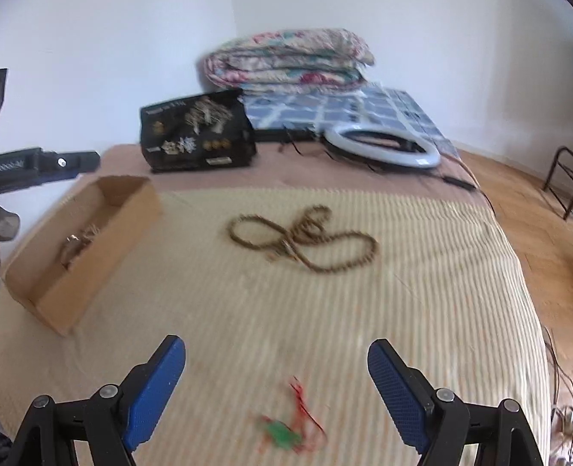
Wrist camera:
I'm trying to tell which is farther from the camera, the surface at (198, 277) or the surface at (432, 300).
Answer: surface at (198, 277)
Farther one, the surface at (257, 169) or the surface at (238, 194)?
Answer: surface at (257, 169)
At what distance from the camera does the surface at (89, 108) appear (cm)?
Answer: 55.7
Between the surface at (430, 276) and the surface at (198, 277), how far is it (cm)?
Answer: 26.5
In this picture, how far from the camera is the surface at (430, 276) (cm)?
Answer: 26.6
